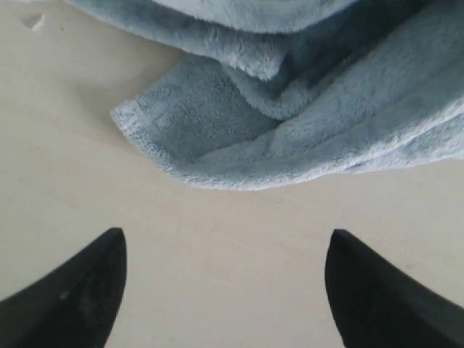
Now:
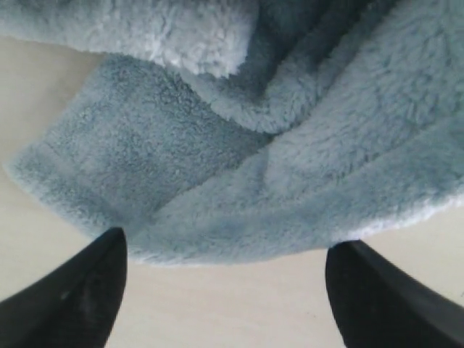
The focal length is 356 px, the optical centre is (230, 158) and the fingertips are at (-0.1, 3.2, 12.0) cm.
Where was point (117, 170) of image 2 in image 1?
[177, 128]
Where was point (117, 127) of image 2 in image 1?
[182, 102]
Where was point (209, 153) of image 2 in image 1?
[237, 128]
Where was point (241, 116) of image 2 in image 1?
[263, 106]
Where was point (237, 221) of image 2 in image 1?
[249, 165]
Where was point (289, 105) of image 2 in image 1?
[293, 104]
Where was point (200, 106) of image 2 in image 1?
[237, 98]
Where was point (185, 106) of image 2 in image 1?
[227, 96]
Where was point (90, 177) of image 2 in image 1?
[159, 129]
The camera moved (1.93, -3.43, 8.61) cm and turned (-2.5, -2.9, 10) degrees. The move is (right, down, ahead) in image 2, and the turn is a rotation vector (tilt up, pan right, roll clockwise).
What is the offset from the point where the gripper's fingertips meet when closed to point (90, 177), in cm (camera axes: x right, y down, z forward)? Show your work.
Match in image 1: (159, 129)
Lens distortion: small
Without the rotation = (159, 129) rotated by (2.5, 2.9, -10) degrees = (172, 125)
Parallax in x = 172 - 90 = 82 px
Pixels from centre = 172 - 230 = -58 px
Depth = (focal length × move right - pixels from centre × move ahead) / parallax = (356 × 1.93 - (-58) × 8.61) / 82 = (687.08 - (-499.38)) / 82 = 1186.46 / 82 = 14.5 cm
Right of the camera = (x - centre x) × depth / focal length = (90 - 230) × 14.5 / 356 = -5.7 cm
Down from the camera = (y - centre y) × depth / focal length = (177 - 158) × 14.5 / 356 = 0.8 cm
Offset = (right, down, depth) - fingertips = (-5.7, 0.8, 14.5) - (-0.1, 3.2, 12.0) = (-5.6, -2.4, 2.5) cm
Would closing now pinch that exact spot? no
